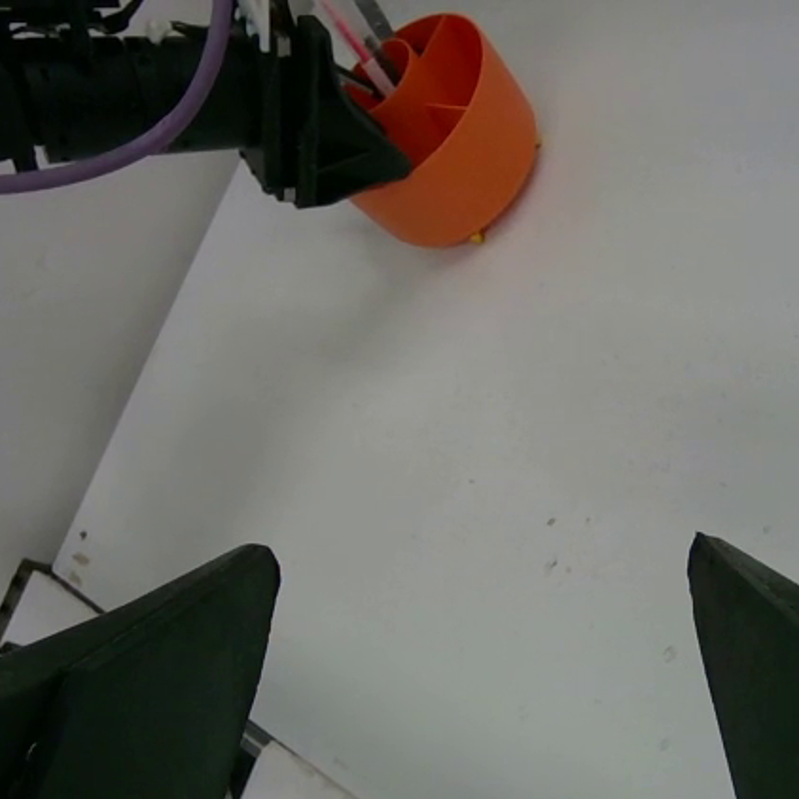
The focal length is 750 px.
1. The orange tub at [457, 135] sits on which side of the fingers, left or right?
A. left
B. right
A
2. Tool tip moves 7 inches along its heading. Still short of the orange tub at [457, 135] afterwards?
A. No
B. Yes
B
